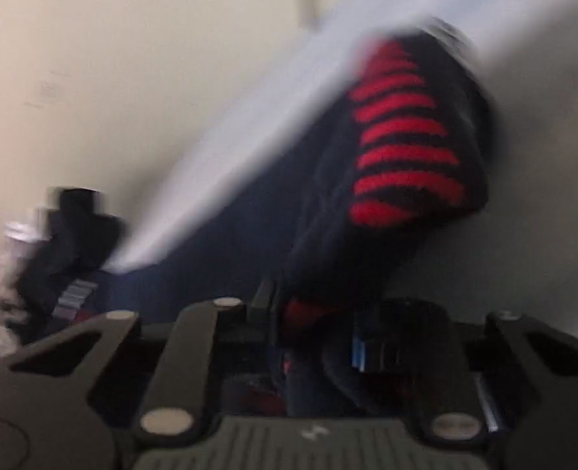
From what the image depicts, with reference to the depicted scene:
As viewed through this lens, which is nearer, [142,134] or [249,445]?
[249,445]

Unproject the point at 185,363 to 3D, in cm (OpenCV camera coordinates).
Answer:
(-1.7, 2.1, 7.6)

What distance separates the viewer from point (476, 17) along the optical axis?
27.1 centimetres

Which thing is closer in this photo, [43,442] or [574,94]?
[43,442]

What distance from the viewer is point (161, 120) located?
0.57 meters

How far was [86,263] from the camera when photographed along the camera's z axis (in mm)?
462

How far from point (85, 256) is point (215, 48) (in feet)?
0.90

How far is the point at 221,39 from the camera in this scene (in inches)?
20.55

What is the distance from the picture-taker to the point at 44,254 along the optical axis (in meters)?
0.47

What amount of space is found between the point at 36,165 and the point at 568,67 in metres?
0.63

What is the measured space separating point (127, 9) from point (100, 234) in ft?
0.85

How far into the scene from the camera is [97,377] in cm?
7.2

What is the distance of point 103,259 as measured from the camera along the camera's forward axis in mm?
491

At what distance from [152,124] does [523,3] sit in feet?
1.50

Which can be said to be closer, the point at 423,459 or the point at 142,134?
the point at 423,459

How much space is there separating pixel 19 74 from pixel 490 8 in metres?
0.54

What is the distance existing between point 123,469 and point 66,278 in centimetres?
45.7

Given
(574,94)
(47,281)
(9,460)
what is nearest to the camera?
(9,460)

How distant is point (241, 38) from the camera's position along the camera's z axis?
1.717 feet

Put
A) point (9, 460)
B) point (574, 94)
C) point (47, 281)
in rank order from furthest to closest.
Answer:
1. point (47, 281)
2. point (574, 94)
3. point (9, 460)

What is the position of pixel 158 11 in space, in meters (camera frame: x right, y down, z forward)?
(-0.154, -0.252, 0.497)

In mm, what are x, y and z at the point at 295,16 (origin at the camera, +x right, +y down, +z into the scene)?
(4, -248, 512)

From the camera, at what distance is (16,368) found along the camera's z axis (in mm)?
74
